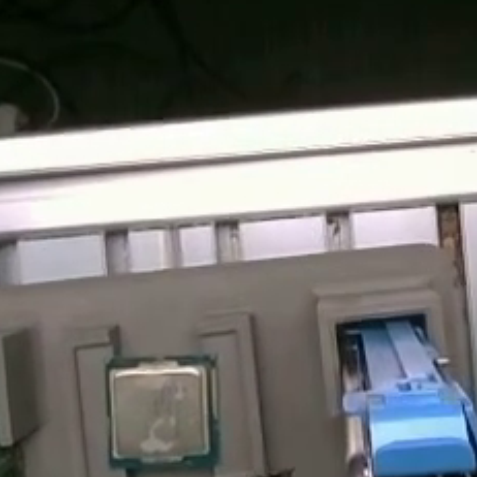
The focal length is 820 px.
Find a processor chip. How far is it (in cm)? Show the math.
Position in the image: (162, 397)
Endpoints: (110, 414), (216, 411)
Apparent size = sqrt((216 - 110)**2 + (414 - 411)**2) = 106 px
Physical size ~ 3.5 cm
Depth = focal length * physical size / apparent size = 820 * 3.5 / 106 = 27.1 cm
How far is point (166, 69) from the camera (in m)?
1.10
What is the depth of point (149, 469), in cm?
28.0
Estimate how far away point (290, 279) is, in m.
0.28
